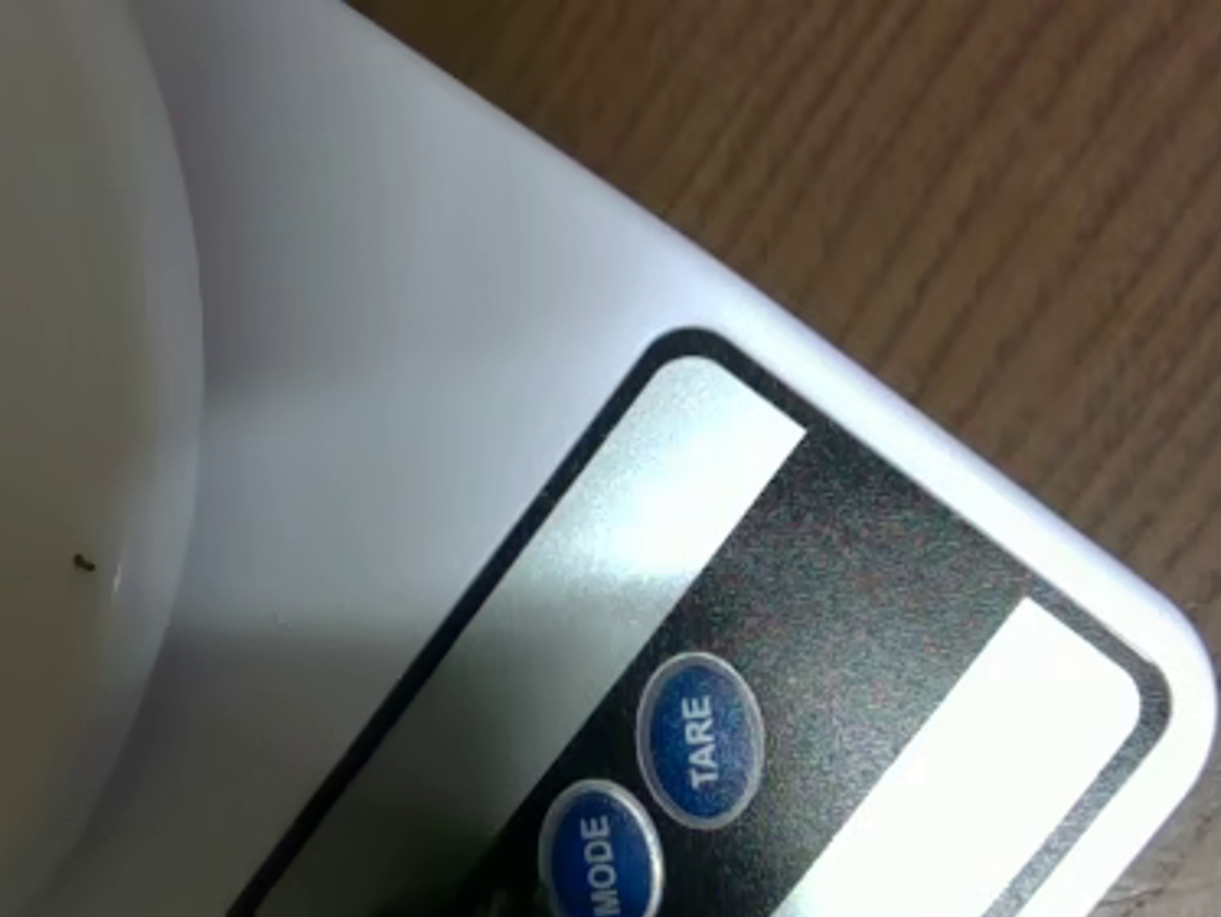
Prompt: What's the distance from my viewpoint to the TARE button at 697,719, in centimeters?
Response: 9cm

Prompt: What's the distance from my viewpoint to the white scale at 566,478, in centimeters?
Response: 9cm

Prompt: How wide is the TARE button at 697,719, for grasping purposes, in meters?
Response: 0.01m

